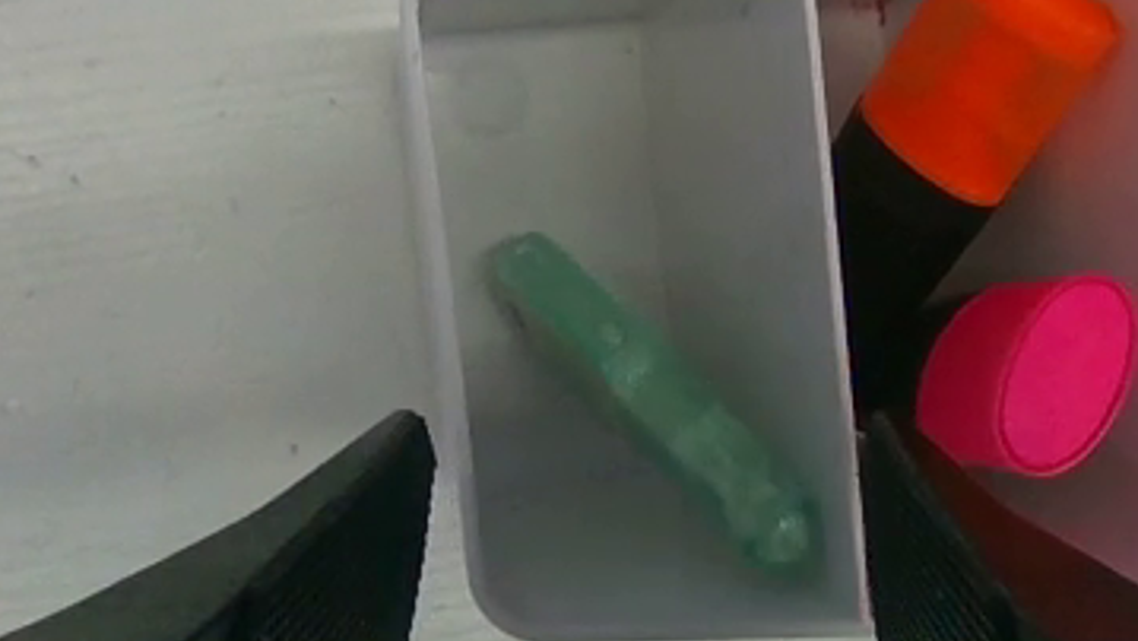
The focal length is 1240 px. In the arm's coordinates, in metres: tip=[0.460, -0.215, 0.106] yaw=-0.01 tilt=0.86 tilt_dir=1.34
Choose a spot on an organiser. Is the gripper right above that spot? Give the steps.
Organiser: pixel (629, 90)
Going straight down, the gripper lands at: (534, 418)
Error right in the picture ≈ 0.017 m
Error up in the picture ≈ 0.062 m
Picture right, in the arm's axes = (cos(yaw), sin(yaw)) = (cos(-0.01), sin(-0.01)) = (1.000, -0.010)
Picture up, in the arm's axes = (-sin(yaw), cos(yaw)) = (0.010, 1.000)
Move = error right * picture right + error up * picture up = 0.017 * (1.000, -0.010) + 0.062 * (0.010, 1.000) = (0.018, 0.062) m
Goal = tip + move = (0.460, -0.215) + (0.018, 0.062) = (0.478, -0.153) m
Distance to move = sqrt(0.018^2 + 0.062^2) = 0.065 m
Lined up (within 0.02 m)? 0.065 >= 0.02, so no
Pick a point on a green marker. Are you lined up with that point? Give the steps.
Green marker: pixel (676, 407)
Going straight down, the gripper lands at: (534, 418)
Error right in the picture ≈ 0.014 m
Error up in the picture ≈ 0.007 m
Picture right, in the arm's axes = (cos(yaw), sin(yaw)) = (cos(-0.01), sin(-0.01)) = (1.000, -0.010)
Picture up, in the arm's axes = (-sin(yaw), cos(yaw)) = (0.010, 1.000)
Move = error right * picture right + error up * picture up = 0.014 * (1.000, -0.010) + 0.007 * (0.010, 1.000) = (0.014, 0.007) m
Goal = tip + move = (0.460, -0.215) + (0.014, 0.007) = (0.474, -0.208) m
Distance to move = sqrt(0.014^2 + 0.007^2) = 0.016 m
Lined up (within 0.02 m)? 0.016 < 0.02, so yes
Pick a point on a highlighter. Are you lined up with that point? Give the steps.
Highlighter: pixel (1009, 36)
Going straight down, the gripper lands at: (534, 418)
Error right in the picture ≈ 0.055 m
Error up in the picture ≈ 0.060 m
Picture right, in the arm's axes = (cos(yaw), sin(yaw)) = (cos(-0.01), sin(-0.01)) = (1.000, -0.010)
Picture up, in the arm's axes = (-sin(yaw), cos(yaw)) = (0.010, 1.000)
Move = error right * picture right + error up * picture up = 0.055 * (1.000, -0.010) + 0.060 * (0.010, 1.000) = (0.056, 0.059) m
Goal = tip + move = (0.460, -0.215) + (0.056, 0.059) = (0.516, -0.156) m
Distance to move = sqrt(0.056^2 + 0.059^2) = 0.081 m
Lined up (within 0.02 m)? 0.081 >= 0.02, so no
